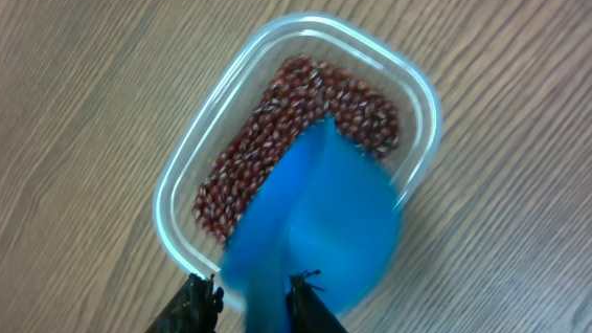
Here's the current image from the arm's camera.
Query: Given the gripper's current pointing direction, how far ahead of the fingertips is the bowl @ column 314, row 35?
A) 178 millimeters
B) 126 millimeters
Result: B
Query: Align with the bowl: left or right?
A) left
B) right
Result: B
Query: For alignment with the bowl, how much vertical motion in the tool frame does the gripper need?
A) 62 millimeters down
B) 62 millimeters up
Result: B
